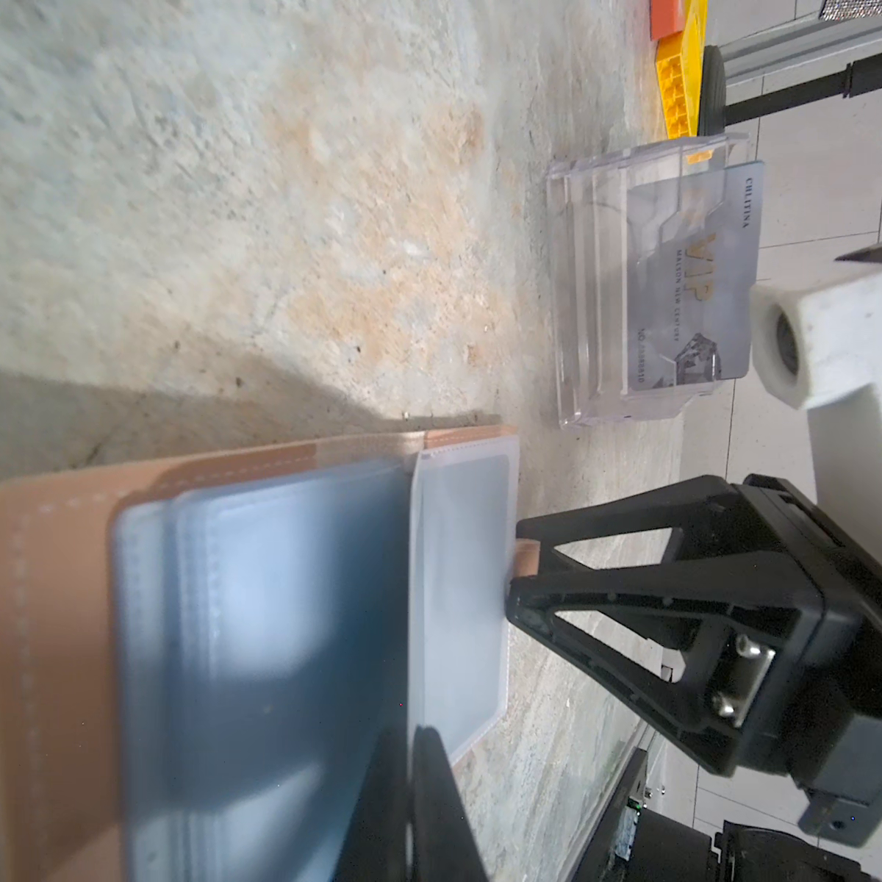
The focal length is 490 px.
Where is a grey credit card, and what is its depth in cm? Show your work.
Position in the image: (691, 246)
Edges: (628, 276), (755, 276)
Size in pixels = 755 − 628 = 127 px
Real size ≈ 5.5 cm
Depth = focal length × real size ÷ size in pixels = 490 × 5.5 ÷ 127 = 21.2 cm
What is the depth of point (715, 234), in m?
0.216
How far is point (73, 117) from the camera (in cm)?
6.4
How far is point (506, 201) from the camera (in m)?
0.165
